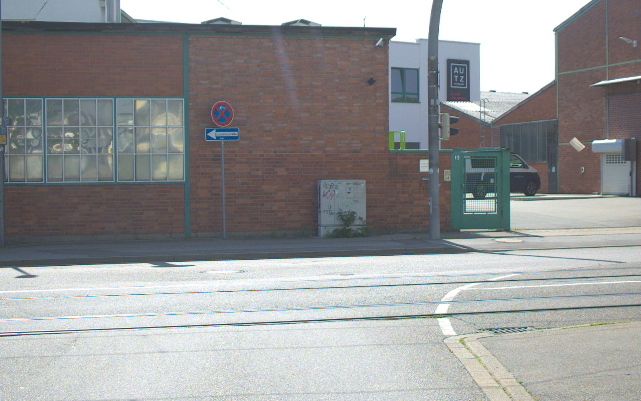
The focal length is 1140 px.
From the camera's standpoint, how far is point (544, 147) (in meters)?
52.5

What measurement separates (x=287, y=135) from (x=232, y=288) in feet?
45.2

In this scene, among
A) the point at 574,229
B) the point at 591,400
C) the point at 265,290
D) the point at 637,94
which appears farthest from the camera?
the point at 637,94

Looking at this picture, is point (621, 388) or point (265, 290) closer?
point (621, 388)

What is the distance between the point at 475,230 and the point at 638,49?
65.9 feet

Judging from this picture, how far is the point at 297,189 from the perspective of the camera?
91.2 feet

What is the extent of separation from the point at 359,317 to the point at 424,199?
1730cm

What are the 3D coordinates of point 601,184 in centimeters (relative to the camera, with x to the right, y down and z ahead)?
(1179, -48, 4769)

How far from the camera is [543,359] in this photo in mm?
8771

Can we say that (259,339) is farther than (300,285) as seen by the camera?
No

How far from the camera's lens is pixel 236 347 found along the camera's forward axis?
9425 millimetres

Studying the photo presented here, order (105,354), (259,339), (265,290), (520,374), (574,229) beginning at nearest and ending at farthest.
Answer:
(520,374)
(105,354)
(259,339)
(265,290)
(574,229)

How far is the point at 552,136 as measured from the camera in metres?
52.1

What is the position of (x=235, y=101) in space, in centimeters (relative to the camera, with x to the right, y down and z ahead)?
(-195, -223, 2702)

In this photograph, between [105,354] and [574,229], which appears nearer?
[105,354]

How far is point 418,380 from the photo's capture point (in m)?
8.05

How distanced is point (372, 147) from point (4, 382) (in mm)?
20763

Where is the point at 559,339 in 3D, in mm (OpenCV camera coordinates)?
(2033, 1201, 9656)

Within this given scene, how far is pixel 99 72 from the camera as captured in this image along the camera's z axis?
2673 centimetres

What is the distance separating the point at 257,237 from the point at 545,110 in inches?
1151

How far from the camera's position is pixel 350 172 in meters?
28.1

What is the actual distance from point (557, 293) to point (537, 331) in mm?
3342

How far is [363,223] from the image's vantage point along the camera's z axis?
2775cm
